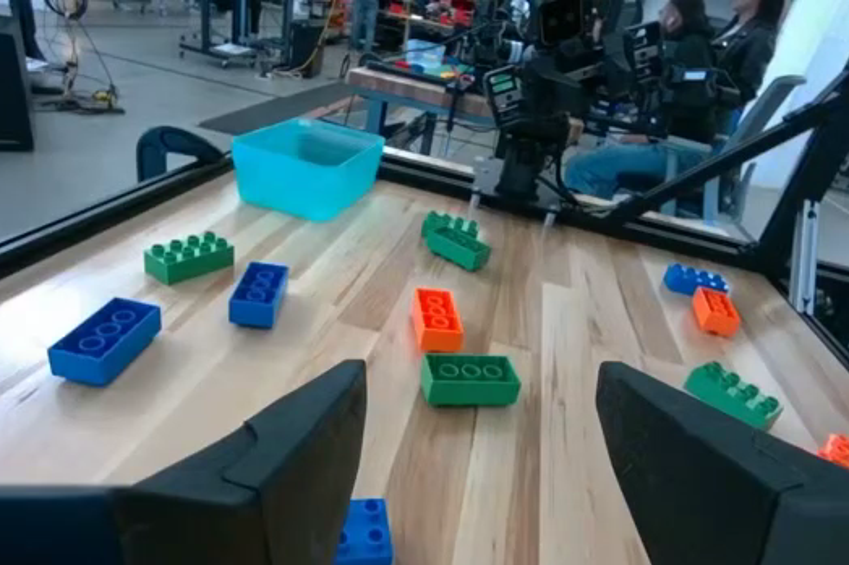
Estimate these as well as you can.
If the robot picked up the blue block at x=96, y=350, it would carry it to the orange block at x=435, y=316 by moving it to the right in the frame.
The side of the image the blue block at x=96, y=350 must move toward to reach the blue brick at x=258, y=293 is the right.
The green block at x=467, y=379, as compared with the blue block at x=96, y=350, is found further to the right in the image.
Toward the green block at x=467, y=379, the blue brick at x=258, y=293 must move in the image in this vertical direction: down.
